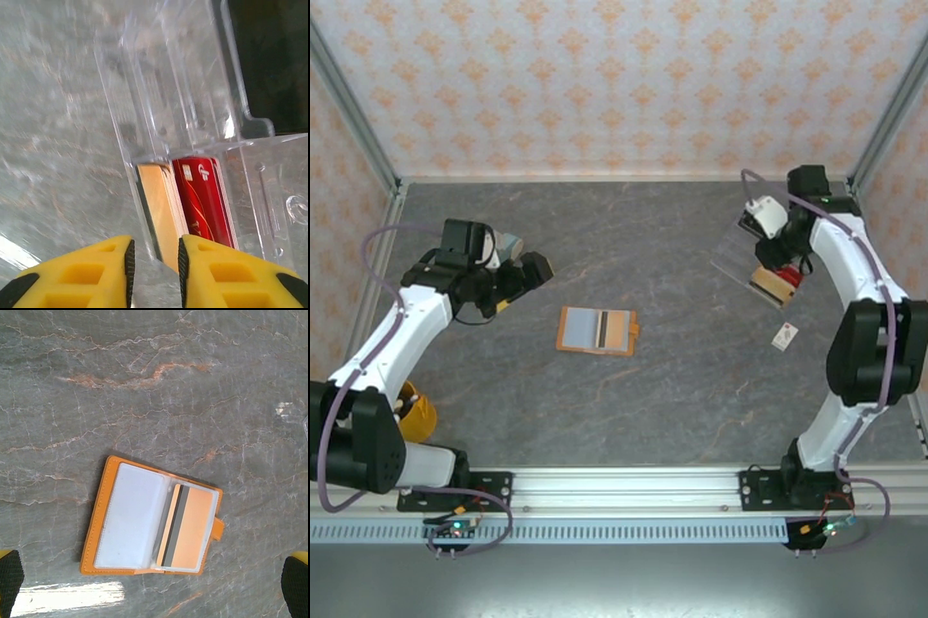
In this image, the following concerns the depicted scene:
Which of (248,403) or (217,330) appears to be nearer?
(217,330)

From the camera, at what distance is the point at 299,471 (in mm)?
439

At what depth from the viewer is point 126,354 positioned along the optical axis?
24.4 cm

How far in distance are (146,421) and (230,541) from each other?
20.2cm

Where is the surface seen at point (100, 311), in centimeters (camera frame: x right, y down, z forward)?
(-4.6, -13.1, 22.7)

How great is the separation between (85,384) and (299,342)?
356 millimetres

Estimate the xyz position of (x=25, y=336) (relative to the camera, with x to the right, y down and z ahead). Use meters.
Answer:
(-0.095, -0.095, 0.195)

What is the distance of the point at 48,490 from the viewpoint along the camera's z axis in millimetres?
214

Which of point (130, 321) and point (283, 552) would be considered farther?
point (283, 552)

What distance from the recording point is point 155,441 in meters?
0.270

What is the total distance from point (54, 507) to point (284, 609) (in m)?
0.433

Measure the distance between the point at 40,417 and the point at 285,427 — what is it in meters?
0.352

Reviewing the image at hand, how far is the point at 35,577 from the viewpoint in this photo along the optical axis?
21.3 cm

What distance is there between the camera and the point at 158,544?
0.888 feet

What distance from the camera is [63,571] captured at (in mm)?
226

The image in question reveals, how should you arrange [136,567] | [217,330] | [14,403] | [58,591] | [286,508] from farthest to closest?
[286,508], [217,330], [136,567], [58,591], [14,403]

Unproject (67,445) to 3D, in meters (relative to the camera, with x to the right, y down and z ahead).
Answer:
(-0.071, -0.015, 0.220)

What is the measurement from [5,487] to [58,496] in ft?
0.131

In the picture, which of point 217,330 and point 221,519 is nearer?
point 217,330

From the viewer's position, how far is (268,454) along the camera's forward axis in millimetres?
387

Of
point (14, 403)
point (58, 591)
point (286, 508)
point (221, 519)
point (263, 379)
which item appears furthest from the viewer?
point (286, 508)

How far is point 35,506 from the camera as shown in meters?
0.209

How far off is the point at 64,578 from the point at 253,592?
0.291 meters
